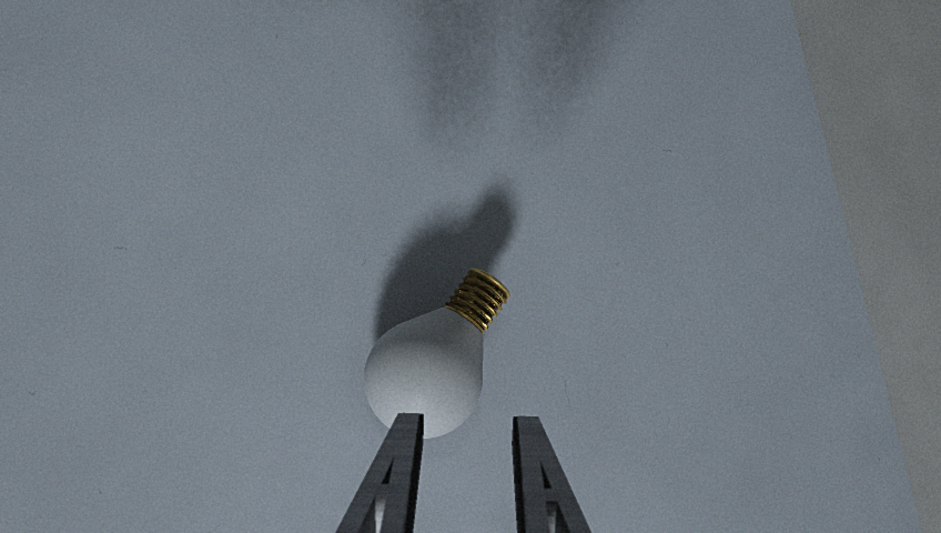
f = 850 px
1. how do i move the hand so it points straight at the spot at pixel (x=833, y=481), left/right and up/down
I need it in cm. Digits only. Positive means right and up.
[11.8, -7.2]
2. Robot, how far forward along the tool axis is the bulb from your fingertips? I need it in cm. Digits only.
3.8
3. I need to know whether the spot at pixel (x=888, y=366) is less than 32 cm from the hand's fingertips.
yes
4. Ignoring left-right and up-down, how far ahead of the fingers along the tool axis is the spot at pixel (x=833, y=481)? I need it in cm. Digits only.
8.3
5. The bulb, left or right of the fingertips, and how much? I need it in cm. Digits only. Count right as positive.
-0.9
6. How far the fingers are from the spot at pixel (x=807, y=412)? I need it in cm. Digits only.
15.1
